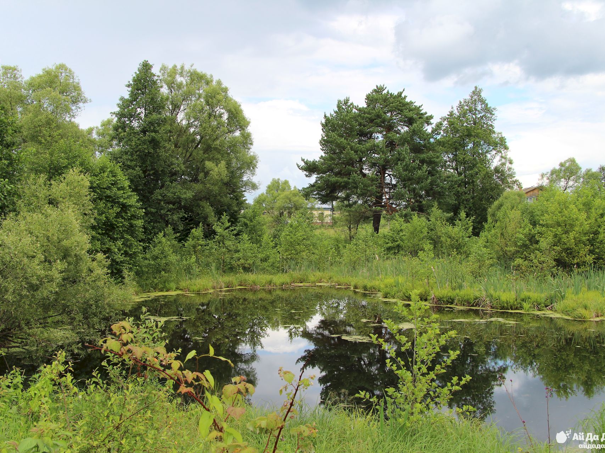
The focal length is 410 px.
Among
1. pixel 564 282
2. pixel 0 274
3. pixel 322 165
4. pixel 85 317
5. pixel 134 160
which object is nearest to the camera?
pixel 0 274

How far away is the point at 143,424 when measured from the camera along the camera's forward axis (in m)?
3.04

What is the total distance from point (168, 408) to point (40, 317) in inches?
159

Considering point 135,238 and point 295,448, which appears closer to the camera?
point 295,448

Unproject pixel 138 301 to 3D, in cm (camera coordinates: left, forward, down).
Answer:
(519, 1294, 238)

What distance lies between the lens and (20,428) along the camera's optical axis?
10.7 feet

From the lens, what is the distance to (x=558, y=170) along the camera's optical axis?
46.7m

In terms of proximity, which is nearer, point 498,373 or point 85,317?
point 498,373

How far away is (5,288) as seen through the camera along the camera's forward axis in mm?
5878

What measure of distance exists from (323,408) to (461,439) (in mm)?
1552

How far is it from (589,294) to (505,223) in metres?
4.27

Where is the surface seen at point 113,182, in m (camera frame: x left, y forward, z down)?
(7.12, 15.38, -1.66)

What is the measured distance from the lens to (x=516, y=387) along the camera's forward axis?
19.4ft

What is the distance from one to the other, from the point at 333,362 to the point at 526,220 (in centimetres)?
1042

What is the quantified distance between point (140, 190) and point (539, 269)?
1752cm

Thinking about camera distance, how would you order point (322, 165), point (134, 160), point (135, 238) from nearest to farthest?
point (135, 238), point (134, 160), point (322, 165)

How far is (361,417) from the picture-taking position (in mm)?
4645

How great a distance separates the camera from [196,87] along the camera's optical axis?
2566 cm

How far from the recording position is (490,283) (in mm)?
12065

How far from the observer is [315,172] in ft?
91.9

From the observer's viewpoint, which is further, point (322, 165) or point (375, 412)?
point (322, 165)

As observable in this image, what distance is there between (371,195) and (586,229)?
14.8 metres

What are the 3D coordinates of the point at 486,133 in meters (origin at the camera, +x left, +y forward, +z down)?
(-14.63, 33.52, -7.43)
